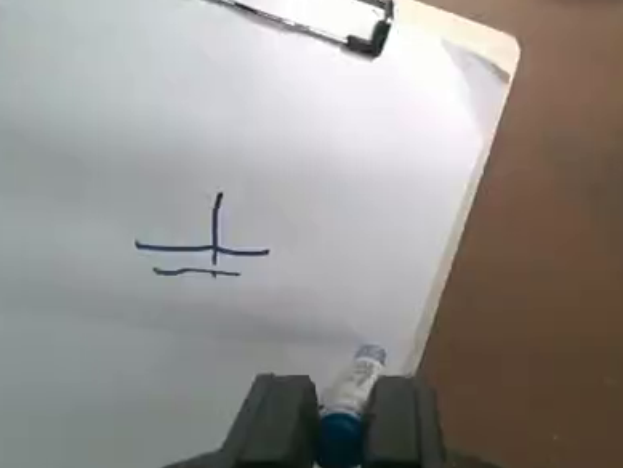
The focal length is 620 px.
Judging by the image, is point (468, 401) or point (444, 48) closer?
point (444, 48)

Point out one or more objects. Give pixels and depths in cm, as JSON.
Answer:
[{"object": "blue pen", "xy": [349, 401], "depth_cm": 14.5}]

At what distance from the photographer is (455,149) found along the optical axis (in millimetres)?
280

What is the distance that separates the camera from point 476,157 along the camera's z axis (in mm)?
282

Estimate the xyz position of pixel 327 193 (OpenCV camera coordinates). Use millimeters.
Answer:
(8, -18, 279)

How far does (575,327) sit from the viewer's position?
309 mm

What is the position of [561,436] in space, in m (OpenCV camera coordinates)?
(0.135, 0.110, 0.323)

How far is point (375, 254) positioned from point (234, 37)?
0.113 meters

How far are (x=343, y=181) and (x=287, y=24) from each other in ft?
0.234

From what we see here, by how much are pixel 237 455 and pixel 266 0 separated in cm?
19.8

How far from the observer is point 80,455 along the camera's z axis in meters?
0.300

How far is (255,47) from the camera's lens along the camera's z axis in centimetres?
26.2

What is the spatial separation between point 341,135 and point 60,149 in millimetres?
117

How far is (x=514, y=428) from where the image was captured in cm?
32.0

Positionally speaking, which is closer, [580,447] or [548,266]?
[548,266]

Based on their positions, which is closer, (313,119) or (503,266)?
(313,119)

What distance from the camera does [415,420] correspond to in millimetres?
125

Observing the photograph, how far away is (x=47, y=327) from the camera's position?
0.284 meters
